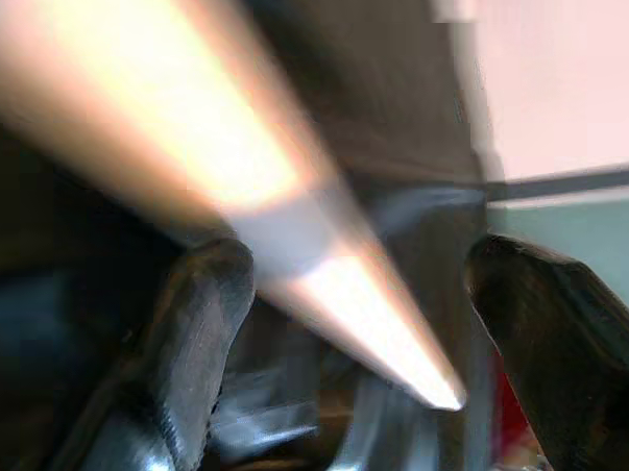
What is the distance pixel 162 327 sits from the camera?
0.063 meters

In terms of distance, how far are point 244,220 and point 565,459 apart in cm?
7.4

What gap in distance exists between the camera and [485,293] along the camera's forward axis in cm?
9.0

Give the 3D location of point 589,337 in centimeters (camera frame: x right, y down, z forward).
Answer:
(4.2, 1.6, 6.3)

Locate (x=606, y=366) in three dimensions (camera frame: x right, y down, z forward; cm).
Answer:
(4.2, 1.9, 5.9)

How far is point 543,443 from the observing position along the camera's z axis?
0.071m

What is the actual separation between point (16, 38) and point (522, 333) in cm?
10.4

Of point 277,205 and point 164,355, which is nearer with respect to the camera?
point 164,355

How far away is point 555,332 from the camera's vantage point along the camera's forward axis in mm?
70

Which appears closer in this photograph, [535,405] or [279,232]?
[535,405]

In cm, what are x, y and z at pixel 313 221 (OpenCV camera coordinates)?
(0.0, -0.3, 10.0)

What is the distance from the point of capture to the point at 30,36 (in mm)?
72

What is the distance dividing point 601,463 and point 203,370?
6.3 centimetres

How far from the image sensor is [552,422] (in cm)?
6.8

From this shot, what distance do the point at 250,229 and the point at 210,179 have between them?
17 mm

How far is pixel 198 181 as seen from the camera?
0.085m

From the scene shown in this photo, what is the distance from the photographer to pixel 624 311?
64 millimetres

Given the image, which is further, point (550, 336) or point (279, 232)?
point (279, 232)

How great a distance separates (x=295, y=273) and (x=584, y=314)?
6.6 cm

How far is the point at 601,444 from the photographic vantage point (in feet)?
0.196
